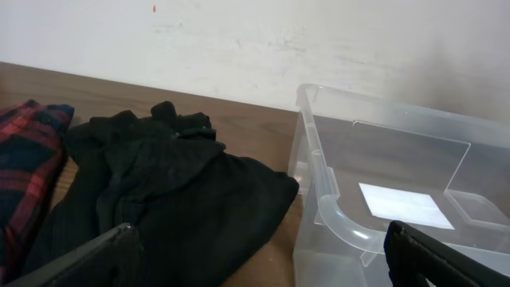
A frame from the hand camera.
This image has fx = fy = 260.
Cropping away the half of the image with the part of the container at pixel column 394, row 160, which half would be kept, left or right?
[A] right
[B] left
B
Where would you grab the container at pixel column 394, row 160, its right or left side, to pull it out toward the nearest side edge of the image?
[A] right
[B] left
A
